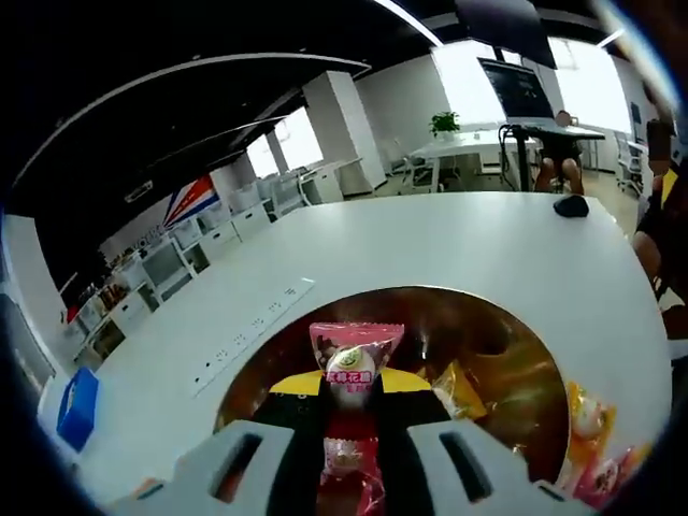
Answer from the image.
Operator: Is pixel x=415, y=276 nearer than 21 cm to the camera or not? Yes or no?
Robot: no
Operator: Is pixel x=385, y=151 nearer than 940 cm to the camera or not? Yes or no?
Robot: yes
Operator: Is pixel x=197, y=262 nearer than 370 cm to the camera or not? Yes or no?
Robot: yes
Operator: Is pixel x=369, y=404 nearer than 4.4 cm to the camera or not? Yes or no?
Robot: no
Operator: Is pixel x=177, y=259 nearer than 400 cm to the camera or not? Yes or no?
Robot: yes
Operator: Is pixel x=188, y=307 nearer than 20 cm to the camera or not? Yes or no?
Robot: no
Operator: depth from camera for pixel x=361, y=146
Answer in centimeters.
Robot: around 371 cm
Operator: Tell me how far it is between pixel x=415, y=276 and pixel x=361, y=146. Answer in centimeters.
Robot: around 399 cm
